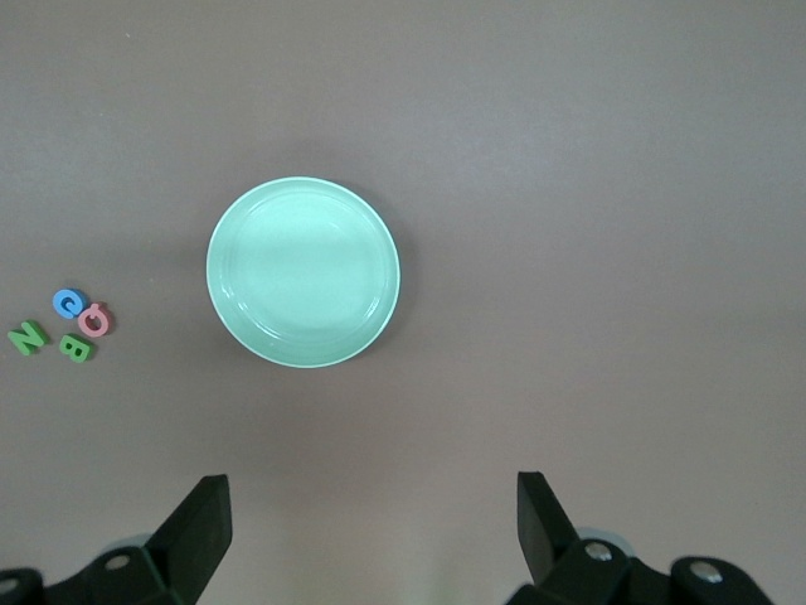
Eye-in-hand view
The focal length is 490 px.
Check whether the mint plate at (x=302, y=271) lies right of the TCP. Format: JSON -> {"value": false}
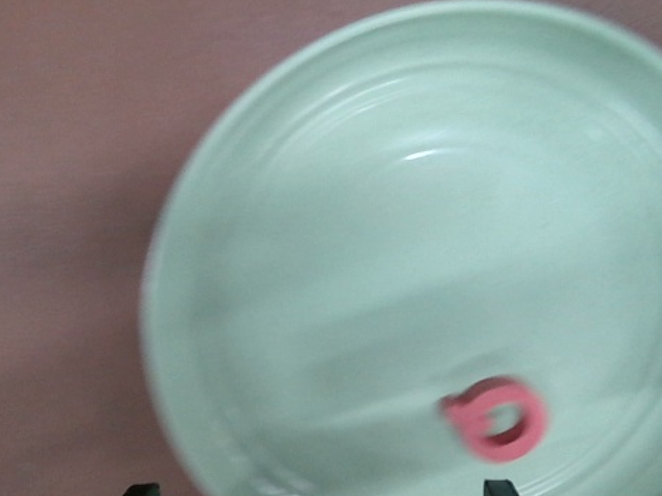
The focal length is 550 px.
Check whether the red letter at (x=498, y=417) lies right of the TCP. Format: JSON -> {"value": true}
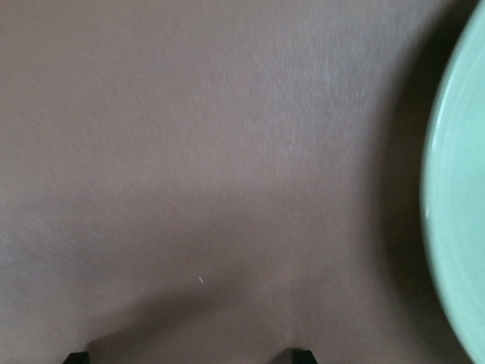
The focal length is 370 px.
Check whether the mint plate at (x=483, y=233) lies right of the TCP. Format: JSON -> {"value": true}
